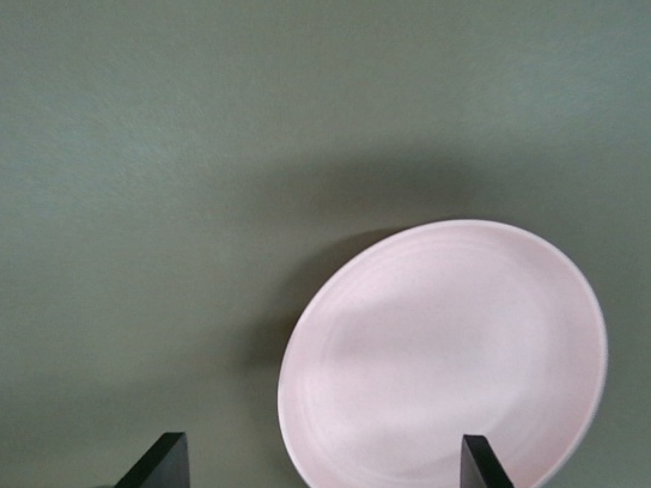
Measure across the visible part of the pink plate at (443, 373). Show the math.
Actual size ≈ 19.8 cm
Edge pixels: (288, 452), (594, 295)
Size in pixels = √((594 − 288)² + (452 − 295)²) = 344 px
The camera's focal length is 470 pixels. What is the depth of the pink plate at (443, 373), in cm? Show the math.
Depth = focal length × actual size / size in pixels = 470 × 19.8 / 344 = 27.1 cm
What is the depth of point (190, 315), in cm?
26.6
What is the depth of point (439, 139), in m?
0.266
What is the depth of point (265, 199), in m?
0.257
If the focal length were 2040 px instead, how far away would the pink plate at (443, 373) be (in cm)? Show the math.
Depth = focal length × actual size / size in pixels = 2040 × 19.8 / 344 = 117.4 cm
